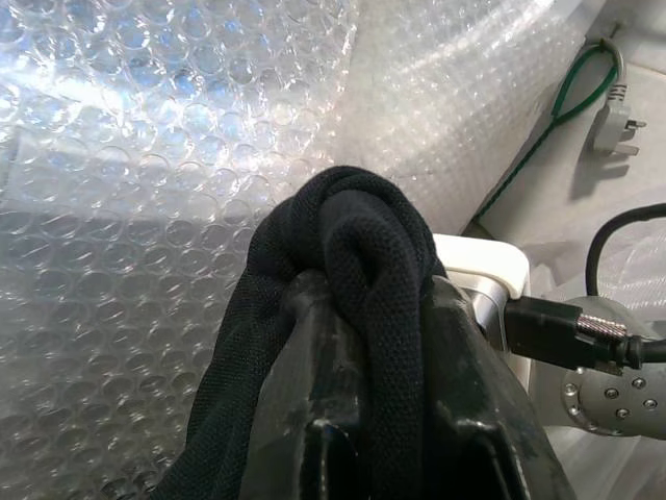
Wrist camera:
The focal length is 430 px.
Q1. Please estimate how far the point at (480, 35) lies from the point at (164, 127). Report lengths in m.
A1. 0.185m

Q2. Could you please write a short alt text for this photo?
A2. A robot gripper holds a piece of dark fabric above a surface covered in bubble wrap.

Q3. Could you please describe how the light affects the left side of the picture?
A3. Bright, shiny reflections at the upper left

Q4. For the point at (77, 189) and the black knit garment at (359, 261), how much farther from the camera is the first, in m?
A4. 0.032m

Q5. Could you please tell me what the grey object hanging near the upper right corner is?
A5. A power plug with metal prongs

Q6. From where the camera sits, does the point at (480, 35) lie nearer than the point at (75, 352)? Write 1 for yes and 0 for no.
A6. 0

Q7. Between the black knit garment at (359, 261) and the point at (474, 154), how far is it, in m?
A7. 0.221m

